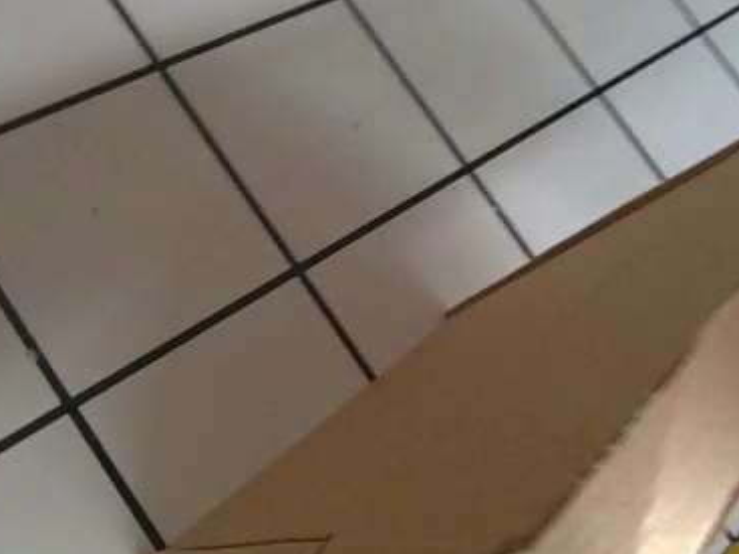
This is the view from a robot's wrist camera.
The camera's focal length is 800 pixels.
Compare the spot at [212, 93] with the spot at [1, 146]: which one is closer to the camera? the spot at [1, 146]
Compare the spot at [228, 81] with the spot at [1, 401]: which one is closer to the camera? the spot at [1, 401]
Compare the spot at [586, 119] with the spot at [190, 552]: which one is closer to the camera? the spot at [190, 552]
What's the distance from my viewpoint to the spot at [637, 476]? about 15 centimeters
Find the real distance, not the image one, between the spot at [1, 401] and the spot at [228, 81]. about 16 centimeters
